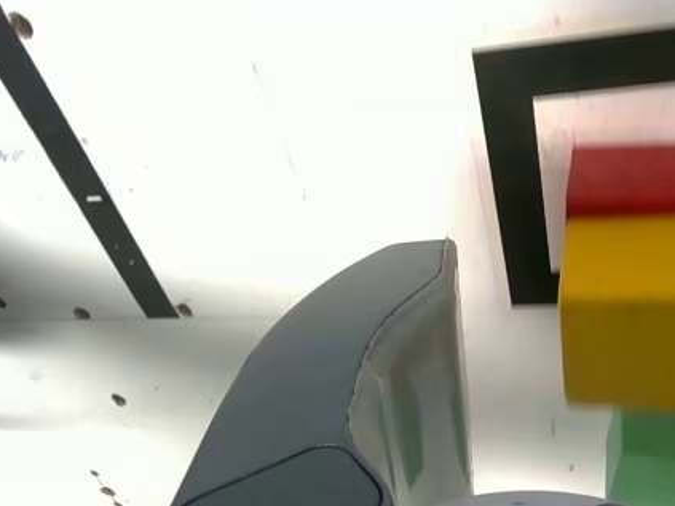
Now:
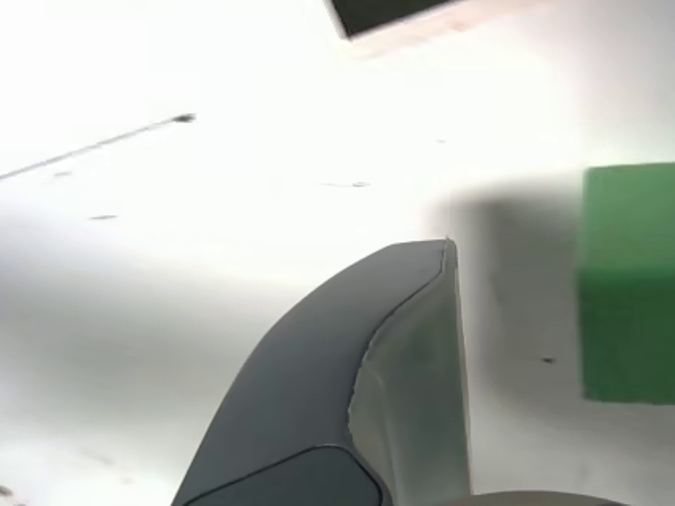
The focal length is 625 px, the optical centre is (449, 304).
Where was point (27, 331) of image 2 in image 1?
[211, 397]
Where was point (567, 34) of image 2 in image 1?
hidden
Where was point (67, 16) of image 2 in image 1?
[350, 261]
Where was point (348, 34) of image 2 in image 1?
[513, 304]
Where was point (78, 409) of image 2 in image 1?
hidden
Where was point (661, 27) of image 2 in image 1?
hidden
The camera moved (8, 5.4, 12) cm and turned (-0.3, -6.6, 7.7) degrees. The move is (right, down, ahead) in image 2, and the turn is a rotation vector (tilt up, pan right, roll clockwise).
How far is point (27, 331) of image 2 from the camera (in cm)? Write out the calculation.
Same point in image 1: (211, 397)
Lens distortion: small
Corrected for the turn = (211, 397) rotated by (0.3, 6.6, -7.7) degrees = (304, 416)
Disparity in x = 304 − 27 = 277 px
Pixels from centre = 304 − 449 = -145 px
Depth = (focal length × move right − pixels from centre × move ahead) ÷ disparity = (625 × 8 − (-145) × 12) ÷ 277 = (5000 − (-1740)) ÷ 277 = 6740 ÷ 277 = 24.3 cm
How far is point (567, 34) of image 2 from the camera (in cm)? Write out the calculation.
Same point in image 1: hidden, so can't triangulate
Depth by eye ≈ 13.1 cm
